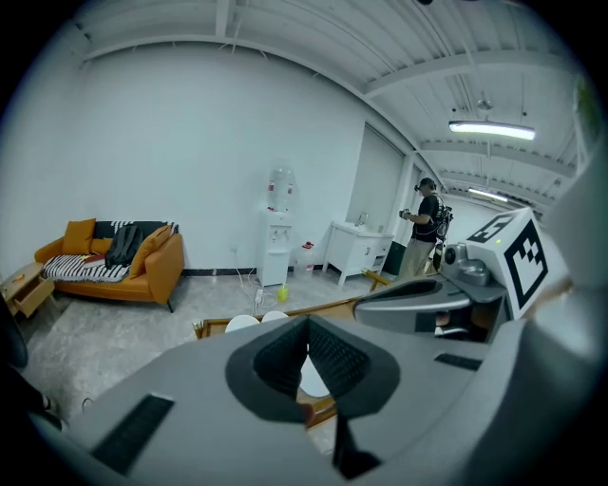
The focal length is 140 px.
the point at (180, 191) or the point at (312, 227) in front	The point at (180, 191).
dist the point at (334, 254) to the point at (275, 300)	1.1 m.
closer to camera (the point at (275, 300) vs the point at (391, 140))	The point at (275, 300).
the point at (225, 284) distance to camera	1.5 m.
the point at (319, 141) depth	1.5 m.
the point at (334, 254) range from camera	2.0 m.
